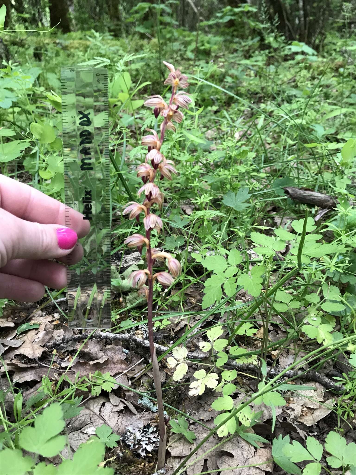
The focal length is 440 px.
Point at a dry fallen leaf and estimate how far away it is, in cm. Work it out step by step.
Location: (316, 413)
Edge pixels: (299, 422), (334, 402)
Size in the image = √((334 − 299)² + (422 − 402)²) = 40 px
True size ≈ 2.6 cm
Distance = focal length × true size / size in the image = 440 × 2.6 / 40 = 28.6 cm
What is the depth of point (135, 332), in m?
0.34
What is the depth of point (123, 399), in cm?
29.7
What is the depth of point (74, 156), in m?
0.34
